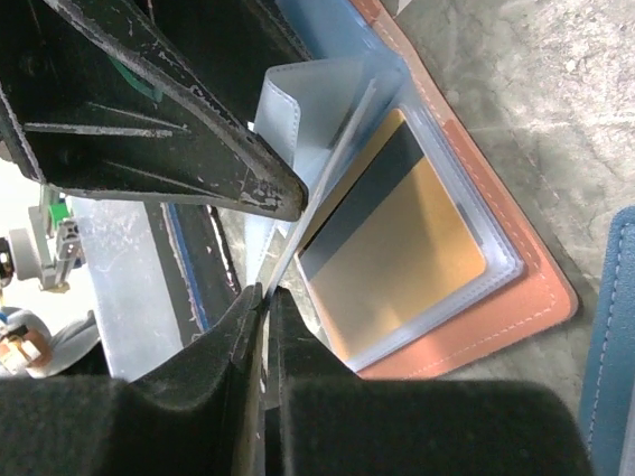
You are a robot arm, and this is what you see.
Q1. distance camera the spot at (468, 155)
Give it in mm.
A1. 138 millimetres

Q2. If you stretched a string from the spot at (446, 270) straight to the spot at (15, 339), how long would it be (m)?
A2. 0.991 metres

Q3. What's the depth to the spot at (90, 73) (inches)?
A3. 5.1 inches

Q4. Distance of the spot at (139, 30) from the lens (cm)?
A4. 11.2 centimetres

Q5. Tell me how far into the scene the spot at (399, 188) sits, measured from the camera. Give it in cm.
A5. 16.1 centimetres

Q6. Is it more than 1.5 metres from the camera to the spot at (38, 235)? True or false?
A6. false

